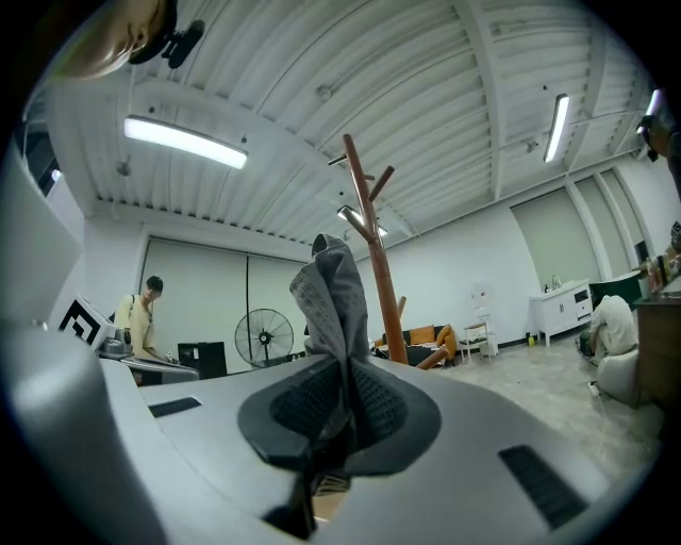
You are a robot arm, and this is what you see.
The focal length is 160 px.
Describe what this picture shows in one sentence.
A fisheye view from a gripper holding a grey cloth near a brown wooden coat rack, in a white room with several people, a large fan and an orange sofa in the background.
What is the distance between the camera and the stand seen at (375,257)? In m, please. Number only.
0.33
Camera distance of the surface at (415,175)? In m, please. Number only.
2.40
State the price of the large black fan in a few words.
Can't tell from the photo.
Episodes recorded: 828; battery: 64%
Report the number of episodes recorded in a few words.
828 episodes
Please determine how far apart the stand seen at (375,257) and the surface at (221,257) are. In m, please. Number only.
3.89
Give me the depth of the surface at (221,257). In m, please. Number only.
3.09
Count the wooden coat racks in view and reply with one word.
One
